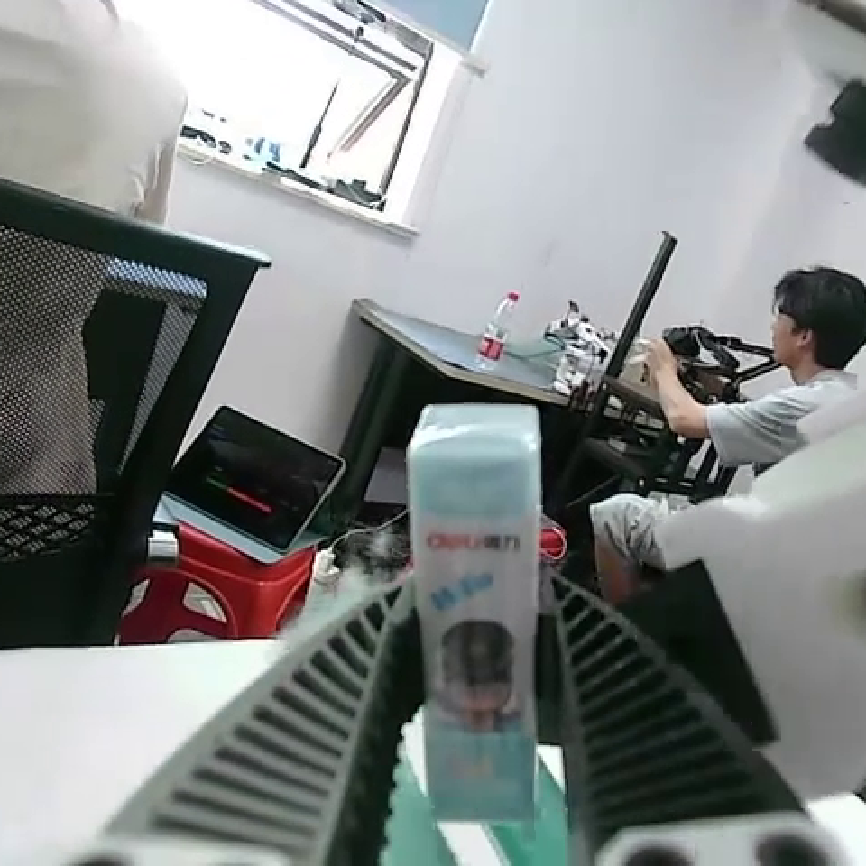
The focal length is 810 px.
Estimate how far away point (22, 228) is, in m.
0.542
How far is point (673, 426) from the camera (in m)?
1.885
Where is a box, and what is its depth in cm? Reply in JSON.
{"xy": [477, 524], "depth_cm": 11.2}
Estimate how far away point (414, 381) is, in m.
2.114
